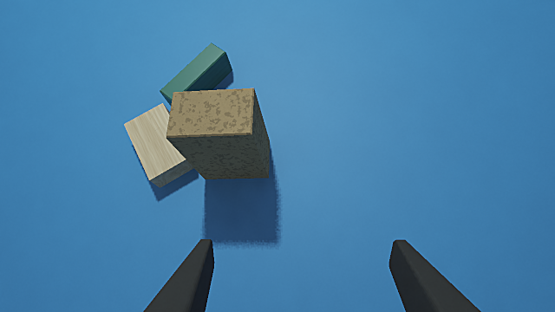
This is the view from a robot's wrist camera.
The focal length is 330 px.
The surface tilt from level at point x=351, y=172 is 0 degrees.
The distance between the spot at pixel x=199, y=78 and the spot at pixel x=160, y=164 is 7 centimeters.
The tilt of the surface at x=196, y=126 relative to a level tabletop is 0 degrees.
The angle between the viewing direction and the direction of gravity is 24 degrees.
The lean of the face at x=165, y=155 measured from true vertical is 90 degrees.
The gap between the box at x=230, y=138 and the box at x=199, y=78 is 3 centimeters.
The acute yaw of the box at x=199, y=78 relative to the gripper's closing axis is 50 degrees.
